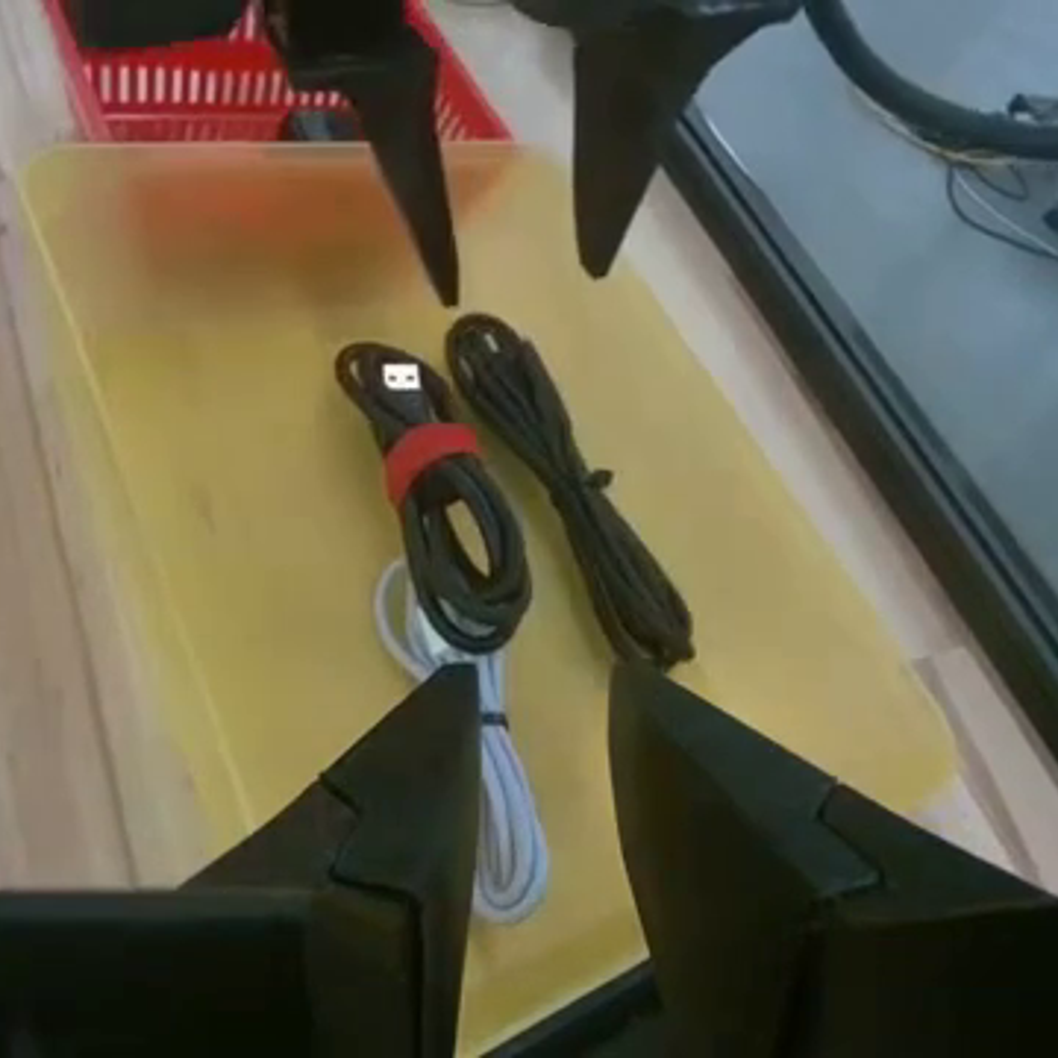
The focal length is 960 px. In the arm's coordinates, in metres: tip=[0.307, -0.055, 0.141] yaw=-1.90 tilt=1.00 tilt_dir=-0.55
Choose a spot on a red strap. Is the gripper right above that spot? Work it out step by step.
Red strap: pixel (430, 454)
Where the gripper would land: (284, 962)
Gap right in the picture ~ 0.022 m
Gap up in the picture ~ 0.139 m
Picture right, in the arm's axes = (cos(yaw), sin(yaw)) = (cos(-1.90), sin(-1.90)) = (-0.323, -0.946)
Picture up, in the arm's axes = (-sin(yaw), cos(yaw)) = (0.946, -0.323)
Move = gap right * picture right + gap up * picture up = 0.022 * (-0.323, -0.946) + 0.139 * (0.946, -0.323) = (0.124, -0.066) m
New position = tip + move = (0.307, -0.055) + (0.124, -0.066) = (0.431, -0.121) m
Distance to move = sqrt(0.124**2 + (-0.066)**2) = 0.140 m
Lined up (within 0.02 m)? 0.140 >= 0.02, so no
